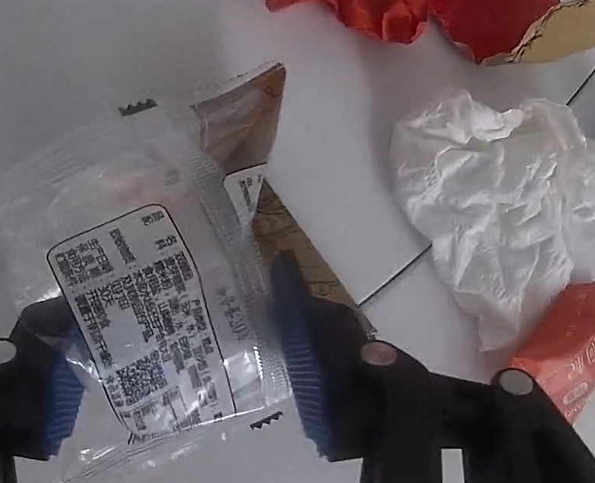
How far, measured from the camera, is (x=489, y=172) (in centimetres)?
16.0

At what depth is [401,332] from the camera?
6.47 inches

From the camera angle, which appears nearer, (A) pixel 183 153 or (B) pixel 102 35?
(A) pixel 183 153

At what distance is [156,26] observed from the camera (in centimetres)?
14.7

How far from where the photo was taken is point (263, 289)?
104 mm

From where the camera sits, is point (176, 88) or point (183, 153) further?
point (176, 88)

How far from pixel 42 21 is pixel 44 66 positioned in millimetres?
19

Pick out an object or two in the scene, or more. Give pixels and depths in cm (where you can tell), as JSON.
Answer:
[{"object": "clear plastic wrapper", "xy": [135, 224]}, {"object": "orange packet", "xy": [566, 347], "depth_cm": 15.6}, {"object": "white tissue", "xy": [497, 186], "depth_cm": 16.0}]

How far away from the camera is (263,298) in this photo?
0.103 m

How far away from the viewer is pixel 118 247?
9.2 centimetres

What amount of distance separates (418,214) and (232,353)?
92 millimetres

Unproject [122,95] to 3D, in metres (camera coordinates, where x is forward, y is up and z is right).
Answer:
(0.144, 0.048, -0.057)

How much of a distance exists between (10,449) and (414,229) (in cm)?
14.1

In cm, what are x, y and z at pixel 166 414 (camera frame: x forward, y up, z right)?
(9.5, -3.8, -2.6)

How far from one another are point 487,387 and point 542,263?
4.40 inches

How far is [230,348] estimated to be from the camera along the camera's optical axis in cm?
9.8

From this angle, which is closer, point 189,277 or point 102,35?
point 189,277

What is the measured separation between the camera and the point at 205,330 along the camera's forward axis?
9.5cm
